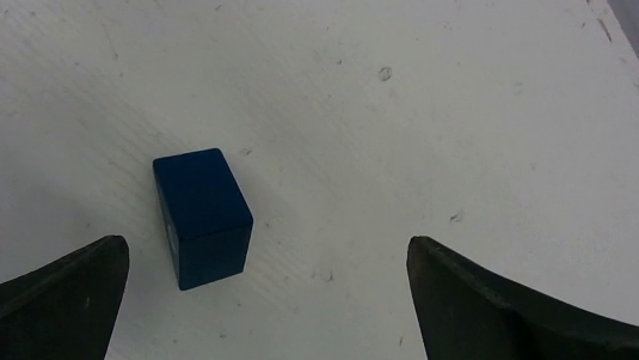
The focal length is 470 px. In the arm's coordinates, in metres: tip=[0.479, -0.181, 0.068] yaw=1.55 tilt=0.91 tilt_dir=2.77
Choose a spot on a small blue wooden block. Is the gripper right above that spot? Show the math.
Small blue wooden block: pixel (203, 215)
Spot straight below the gripper: (224, 253)
Gap right in the image ≈ -0.009 m
Gap up in the image ≈ 0.015 m
Image right, in the arm's axes = (cos(yaw), sin(yaw)) = (cos(1.55), sin(1.55)) = (0.021, 1.000)
Image up, in the arm's axes = (-sin(yaw), cos(yaw)) = (-1.000, 0.021)
Move = gap right * image right + gap up * image up = -0.009 * (0.021, 1.000) + 0.015 * (-1.000, 0.021) = (-0.015, -0.009) m
Goal = tip + move = (0.479, -0.181) + (-0.015, -0.009) = (0.464, -0.190) m
Length of the move = sqrt((-0.015)^2 + (-0.009)^2) = 0.017 m
Lined up (within 0.02 m)? 0.017 < 0.02, so yes
